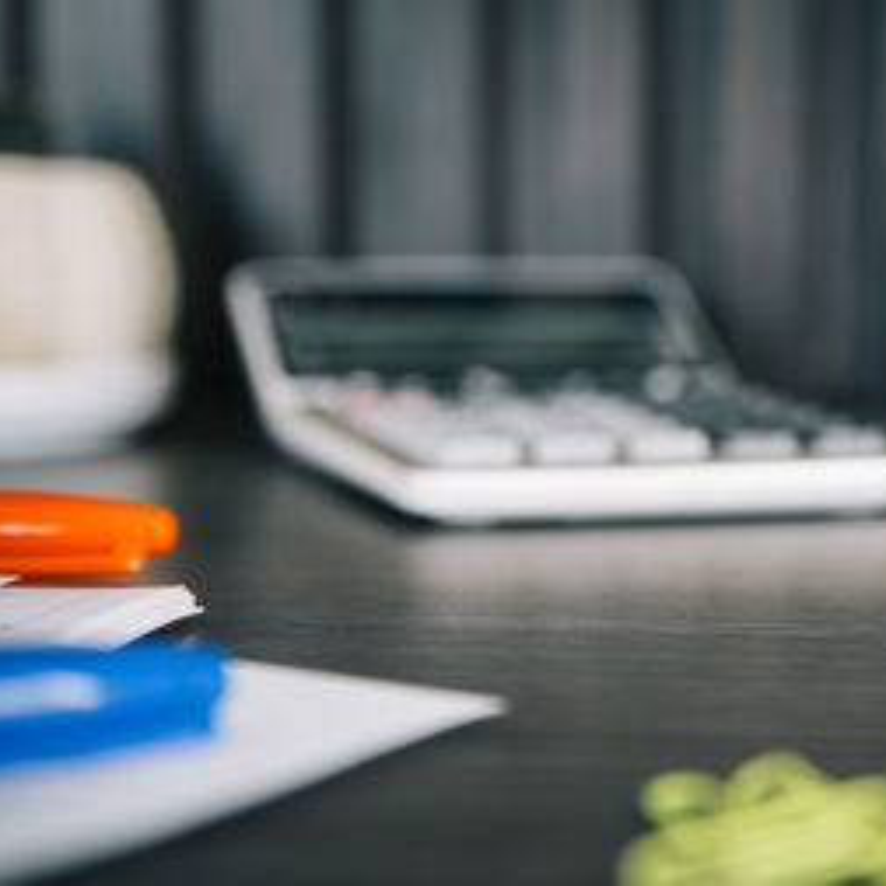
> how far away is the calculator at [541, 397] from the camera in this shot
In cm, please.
It's about 62.1 cm away.
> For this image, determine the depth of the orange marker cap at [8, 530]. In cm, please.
The depth is 43.5 cm.
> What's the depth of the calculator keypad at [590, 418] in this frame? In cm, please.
Estimated at 55.9 cm.
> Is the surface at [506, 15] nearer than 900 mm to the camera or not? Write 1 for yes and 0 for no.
1
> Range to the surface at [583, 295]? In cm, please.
Its depth is about 70.1 cm.
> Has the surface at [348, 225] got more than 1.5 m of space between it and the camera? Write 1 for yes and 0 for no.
0
